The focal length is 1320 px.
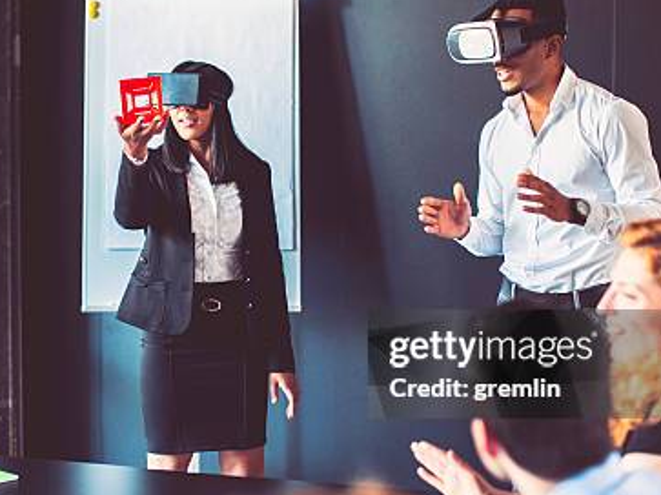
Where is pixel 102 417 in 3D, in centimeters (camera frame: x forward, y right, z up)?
(517, -90, -67)

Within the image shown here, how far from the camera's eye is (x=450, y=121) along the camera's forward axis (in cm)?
473

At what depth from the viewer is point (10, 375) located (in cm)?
494

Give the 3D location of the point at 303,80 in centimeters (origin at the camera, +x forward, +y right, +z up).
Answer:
(487, -10, 62)

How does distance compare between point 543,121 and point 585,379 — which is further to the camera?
point 543,121

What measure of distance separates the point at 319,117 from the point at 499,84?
2.22 ft

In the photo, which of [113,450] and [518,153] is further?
[113,450]

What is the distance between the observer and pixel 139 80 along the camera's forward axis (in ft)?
13.4

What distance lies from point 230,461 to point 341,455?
1.97 feet

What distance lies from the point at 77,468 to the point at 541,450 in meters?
1.68

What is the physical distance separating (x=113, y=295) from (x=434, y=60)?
1436 mm

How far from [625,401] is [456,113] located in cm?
279

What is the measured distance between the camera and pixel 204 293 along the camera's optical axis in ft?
14.0

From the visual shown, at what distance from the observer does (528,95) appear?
170 inches

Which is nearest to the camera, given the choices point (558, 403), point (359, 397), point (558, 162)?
point (558, 403)

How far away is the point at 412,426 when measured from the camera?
4.91 meters

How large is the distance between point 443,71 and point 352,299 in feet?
2.95

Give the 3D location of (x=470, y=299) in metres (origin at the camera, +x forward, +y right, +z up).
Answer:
(4.76, 0.50, -0.19)

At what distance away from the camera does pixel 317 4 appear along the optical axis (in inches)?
190

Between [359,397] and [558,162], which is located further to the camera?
[359,397]

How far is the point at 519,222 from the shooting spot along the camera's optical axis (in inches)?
172

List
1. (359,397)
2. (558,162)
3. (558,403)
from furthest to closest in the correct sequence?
(359,397), (558,162), (558,403)

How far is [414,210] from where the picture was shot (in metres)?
4.81
